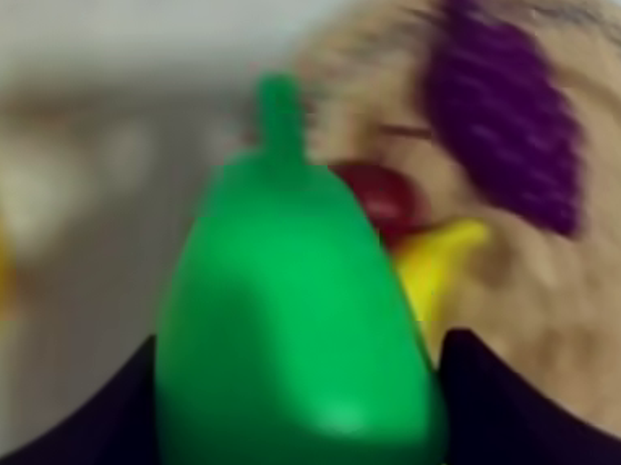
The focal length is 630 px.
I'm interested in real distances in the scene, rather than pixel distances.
pixel x=91, y=365 to pixel x=526, y=191 dist: 26.2 cm
pixel x=389, y=222 → pixel x=540, y=281 length: 11.3 cm
farther from lens, pixel x=389, y=222 or pixel x=91, y=365: Pixel x=91, y=365
Euclidean pixel x=493, y=284–pixel x=31, y=211: 27.2 cm
sensor-to-pixel x=493, y=284 distance: 34.8 cm
